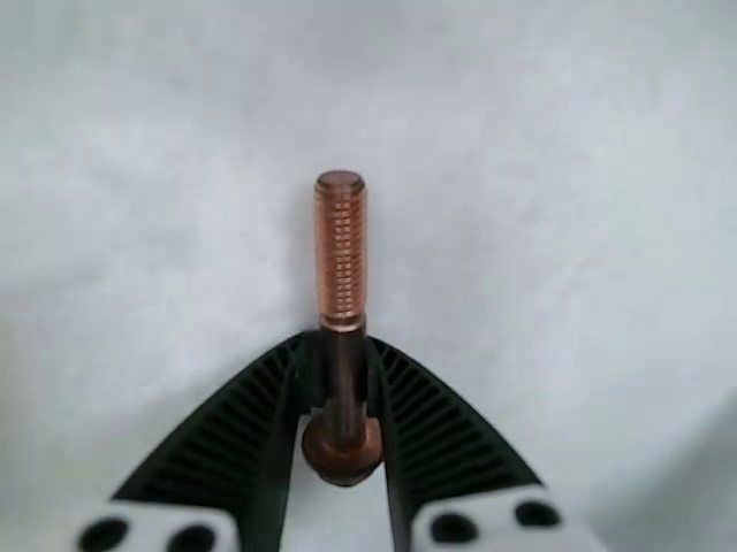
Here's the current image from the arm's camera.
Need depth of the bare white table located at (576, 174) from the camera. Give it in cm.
approx. 13.2cm
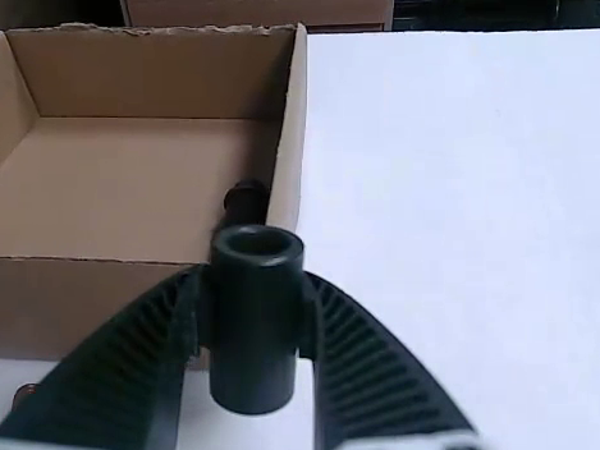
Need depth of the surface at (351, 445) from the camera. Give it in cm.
approx. 8.0cm
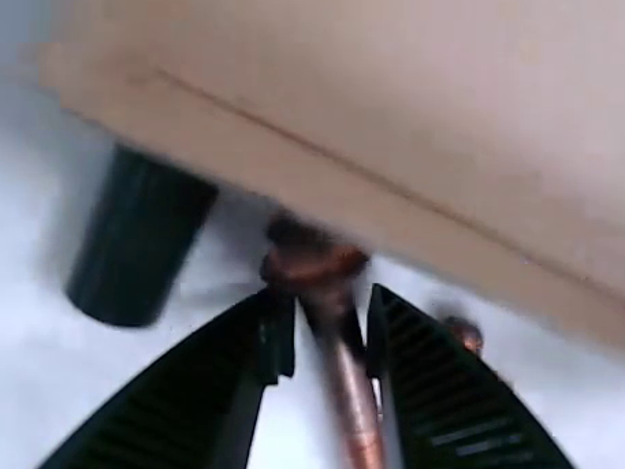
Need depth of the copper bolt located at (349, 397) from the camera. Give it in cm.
approx. 12.3cm
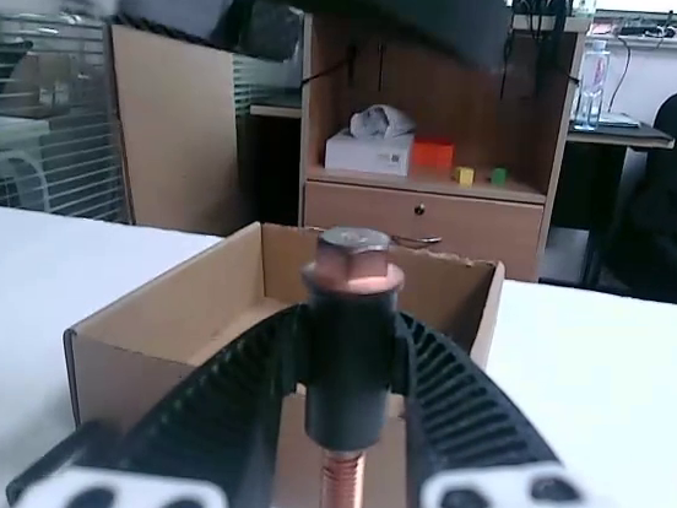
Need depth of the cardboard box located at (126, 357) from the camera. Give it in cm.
approx. 20.4cm
